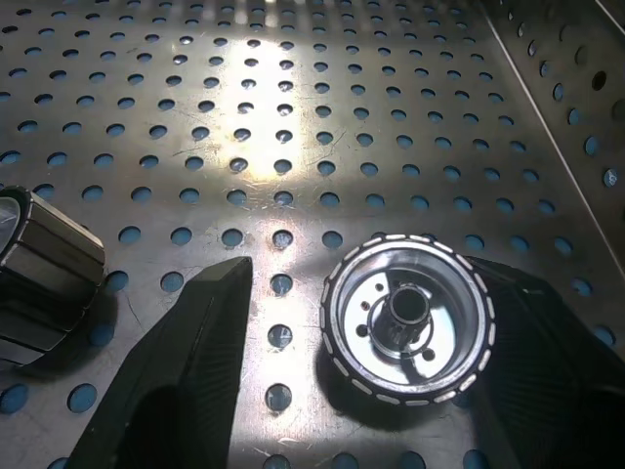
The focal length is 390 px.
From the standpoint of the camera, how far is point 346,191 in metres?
0.131

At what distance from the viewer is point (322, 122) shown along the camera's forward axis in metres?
0.149

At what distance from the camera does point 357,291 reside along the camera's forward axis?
9.1 centimetres

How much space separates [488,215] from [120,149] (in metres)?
0.130

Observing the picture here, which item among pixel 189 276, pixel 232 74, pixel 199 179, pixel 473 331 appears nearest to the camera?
pixel 473 331

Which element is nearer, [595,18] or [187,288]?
[187,288]

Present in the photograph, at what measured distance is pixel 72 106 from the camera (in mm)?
146

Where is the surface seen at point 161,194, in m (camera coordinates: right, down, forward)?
(-0.051, -0.014, 0.126)

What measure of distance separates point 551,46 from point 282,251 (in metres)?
0.139

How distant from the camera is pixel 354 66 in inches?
6.79

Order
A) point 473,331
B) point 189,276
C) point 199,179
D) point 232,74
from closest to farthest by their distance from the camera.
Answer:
point 473,331 < point 189,276 < point 199,179 < point 232,74

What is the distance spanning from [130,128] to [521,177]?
0.476 ft

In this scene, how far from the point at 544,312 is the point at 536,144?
98mm

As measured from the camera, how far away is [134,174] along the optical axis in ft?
0.425

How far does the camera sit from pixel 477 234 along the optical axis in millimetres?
125

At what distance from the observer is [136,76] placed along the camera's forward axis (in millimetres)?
160

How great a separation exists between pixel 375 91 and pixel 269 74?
4.6 cm

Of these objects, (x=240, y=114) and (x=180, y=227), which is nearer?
(x=180, y=227)

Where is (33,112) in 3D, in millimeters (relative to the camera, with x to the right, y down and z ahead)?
(-106, -47, 142)

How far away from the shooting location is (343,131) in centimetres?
14.7

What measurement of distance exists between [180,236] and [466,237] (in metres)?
0.091

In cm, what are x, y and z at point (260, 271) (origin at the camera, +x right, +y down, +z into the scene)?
(-1.6, 1.0, 11.3)

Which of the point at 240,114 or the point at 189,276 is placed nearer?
the point at 189,276
